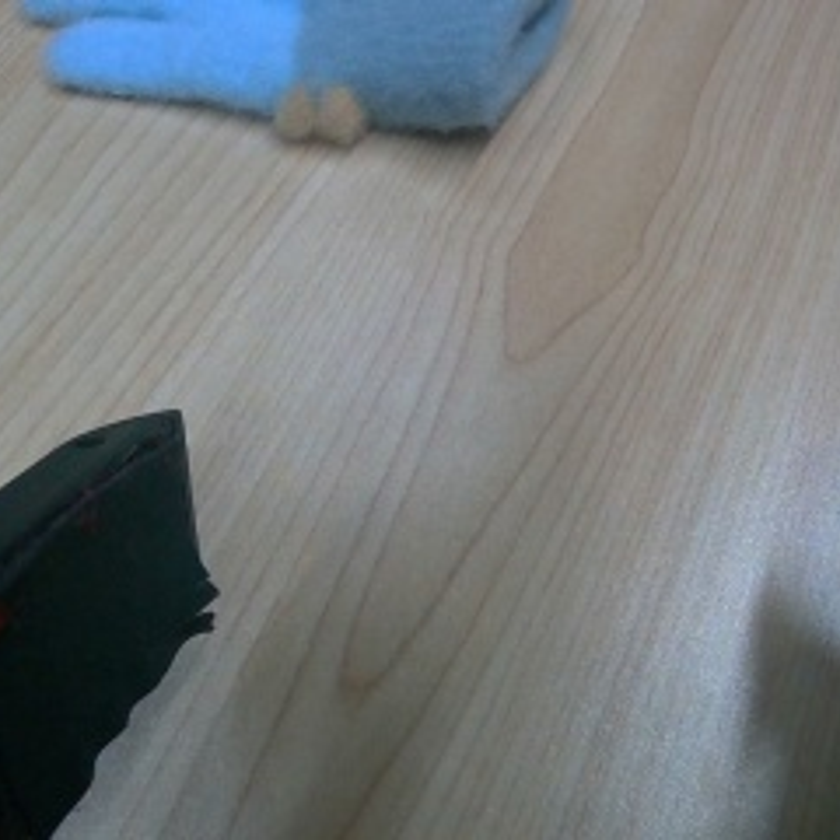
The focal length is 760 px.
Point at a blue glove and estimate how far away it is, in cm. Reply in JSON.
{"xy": [428, 64], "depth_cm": 14.4}
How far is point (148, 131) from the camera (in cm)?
16.0
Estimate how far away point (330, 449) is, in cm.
12.1
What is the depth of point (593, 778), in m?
0.097
